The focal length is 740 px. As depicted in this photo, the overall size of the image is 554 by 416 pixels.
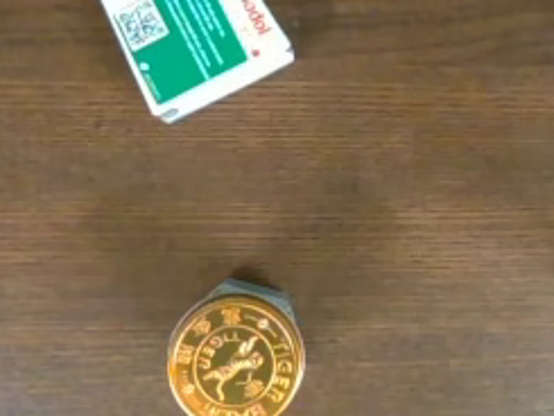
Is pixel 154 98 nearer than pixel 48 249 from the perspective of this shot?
Yes

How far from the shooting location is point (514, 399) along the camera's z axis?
0.266 metres

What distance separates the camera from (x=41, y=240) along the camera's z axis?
0.889 feet

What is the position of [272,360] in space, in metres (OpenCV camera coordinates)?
(-0.001, 0.043, 0.214)

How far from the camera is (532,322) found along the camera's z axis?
267mm

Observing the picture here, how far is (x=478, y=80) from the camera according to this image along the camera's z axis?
10.65 inches

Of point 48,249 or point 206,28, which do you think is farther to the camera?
point 48,249

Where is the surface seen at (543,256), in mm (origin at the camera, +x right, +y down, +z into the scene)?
(100, 18, 268)

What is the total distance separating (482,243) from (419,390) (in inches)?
2.29

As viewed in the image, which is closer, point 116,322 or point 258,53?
point 258,53

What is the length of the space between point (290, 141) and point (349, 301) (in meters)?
0.062

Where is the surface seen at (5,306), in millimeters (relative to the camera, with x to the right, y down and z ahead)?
(-95, 34, 270)

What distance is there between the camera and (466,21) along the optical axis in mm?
272

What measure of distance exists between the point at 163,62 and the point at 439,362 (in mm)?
144

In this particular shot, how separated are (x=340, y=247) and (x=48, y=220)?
4.13 inches

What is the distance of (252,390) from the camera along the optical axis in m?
0.215

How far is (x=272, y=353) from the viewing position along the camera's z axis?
21.4 cm

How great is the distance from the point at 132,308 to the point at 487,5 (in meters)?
0.173

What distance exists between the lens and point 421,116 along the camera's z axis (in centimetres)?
27.1

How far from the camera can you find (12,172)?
272 mm

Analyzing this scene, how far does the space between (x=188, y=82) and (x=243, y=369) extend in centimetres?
9.4
